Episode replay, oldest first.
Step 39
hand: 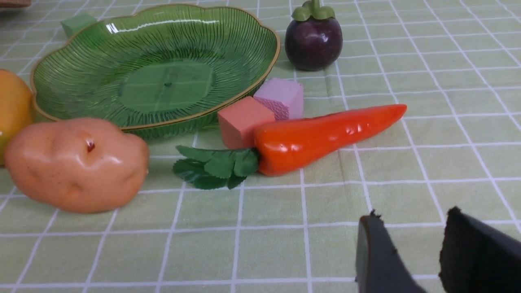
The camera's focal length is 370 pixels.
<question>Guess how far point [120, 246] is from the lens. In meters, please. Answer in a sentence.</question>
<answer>Point [120, 246] sits 0.260 m from the camera.</answer>
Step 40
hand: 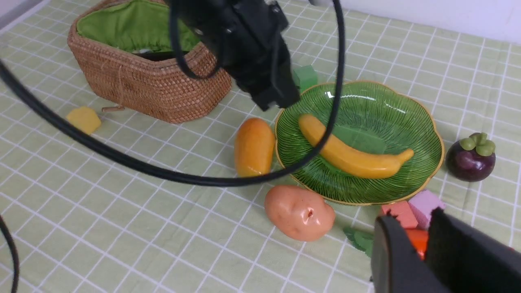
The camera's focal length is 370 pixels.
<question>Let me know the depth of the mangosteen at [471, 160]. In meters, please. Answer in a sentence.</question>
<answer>The z-distance from the camera to the mangosteen at [471, 160] is 0.513 m.</answer>
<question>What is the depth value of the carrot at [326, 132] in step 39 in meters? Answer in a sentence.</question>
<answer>In camera coordinates, the carrot at [326, 132] in step 39 has a depth of 0.293 m.</answer>
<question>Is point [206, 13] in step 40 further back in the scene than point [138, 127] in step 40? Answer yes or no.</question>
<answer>no</answer>
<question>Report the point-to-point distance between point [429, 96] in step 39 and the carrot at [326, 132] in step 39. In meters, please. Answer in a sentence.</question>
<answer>The direct distance between point [429, 96] in step 39 and the carrot at [326, 132] in step 39 works out to 0.137 m.</answer>
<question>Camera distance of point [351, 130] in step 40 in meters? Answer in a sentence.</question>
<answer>The camera's distance to point [351, 130] in step 40 comes out to 0.622 m.</answer>
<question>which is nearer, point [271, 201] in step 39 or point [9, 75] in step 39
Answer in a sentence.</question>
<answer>In the comparison between point [271, 201] in step 39 and point [9, 75] in step 39, the closer to the camera is point [271, 201] in step 39.</answer>
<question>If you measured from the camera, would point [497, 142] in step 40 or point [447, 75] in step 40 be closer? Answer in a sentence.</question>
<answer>For point [497, 142] in step 40 versus point [447, 75] in step 40, closer to the camera is point [497, 142] in step 40.</answer>
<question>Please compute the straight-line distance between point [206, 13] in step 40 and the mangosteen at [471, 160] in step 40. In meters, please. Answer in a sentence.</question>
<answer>The direct distance between point [206, 13] in step 40 and the mangosteen at [471, 160] in step 40 works out to 0.420 m.</answer>
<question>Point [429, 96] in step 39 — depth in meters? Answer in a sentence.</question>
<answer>The distance from the camera to point [429, 96] in step 39 is 0.362 m.</answer>
